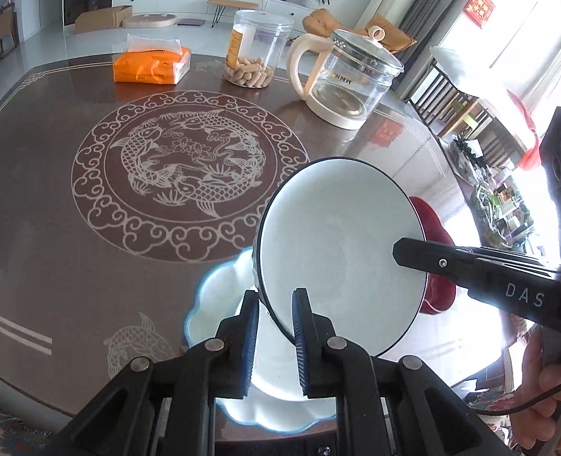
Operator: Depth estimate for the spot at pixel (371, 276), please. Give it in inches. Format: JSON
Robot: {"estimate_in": 6}
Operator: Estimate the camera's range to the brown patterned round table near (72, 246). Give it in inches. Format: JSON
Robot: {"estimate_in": 8}
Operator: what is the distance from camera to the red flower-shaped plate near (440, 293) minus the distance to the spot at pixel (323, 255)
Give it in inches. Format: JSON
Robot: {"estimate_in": 6}
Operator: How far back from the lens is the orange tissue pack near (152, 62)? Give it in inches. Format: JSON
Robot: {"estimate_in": 13}
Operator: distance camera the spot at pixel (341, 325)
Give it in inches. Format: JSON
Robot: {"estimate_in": 5}
